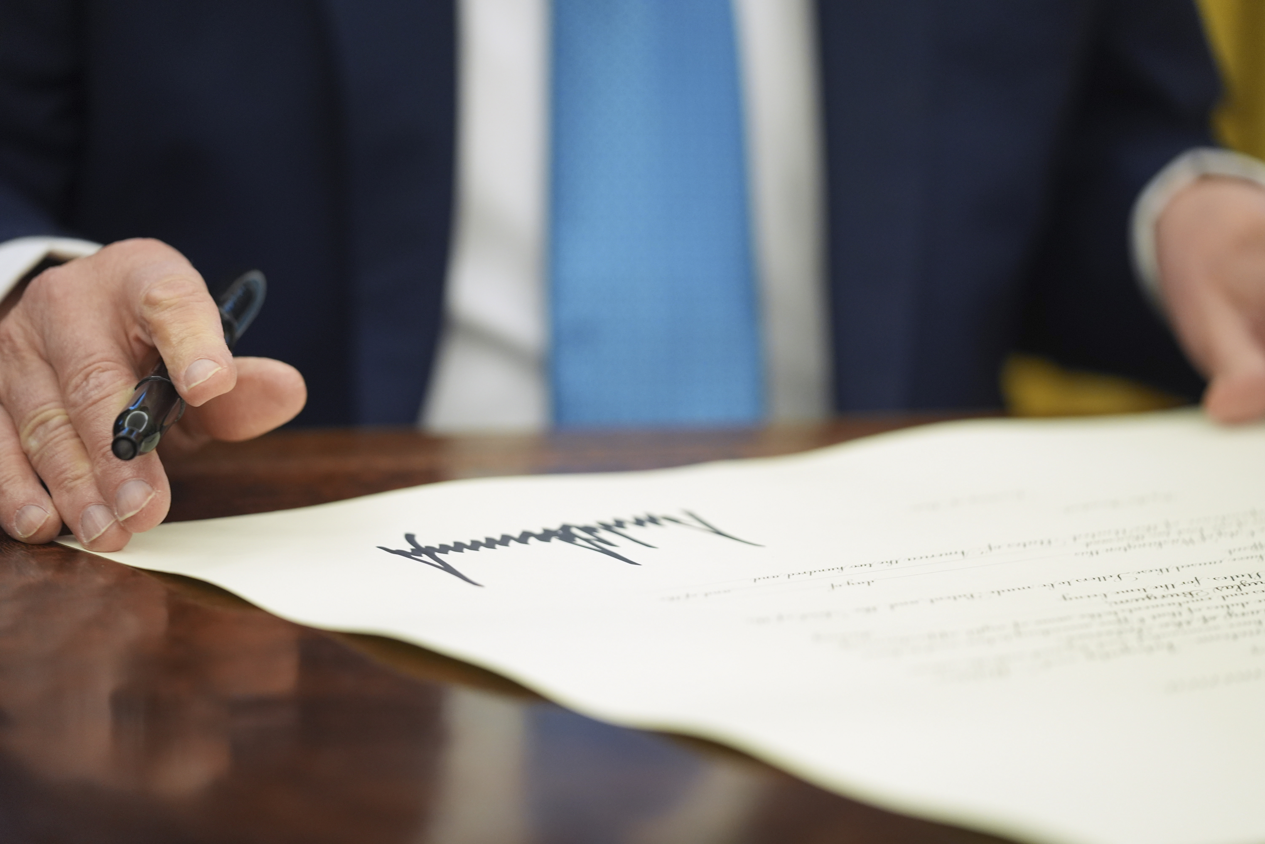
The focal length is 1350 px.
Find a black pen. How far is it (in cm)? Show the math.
Pixel: (158, 384)
Edges: (115, 454), (262, 275)
Size in pixels = √((262 - 115)² + (454 - 275)²) = 232 px
True size ≈ 9.5 cm
Distance from the camera = focal length × true size / size in pixels = 1350 × 9.5 / 232 = 55.3 cm
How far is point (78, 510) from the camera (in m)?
0.555
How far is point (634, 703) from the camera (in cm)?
40.5
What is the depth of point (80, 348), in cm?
59.9
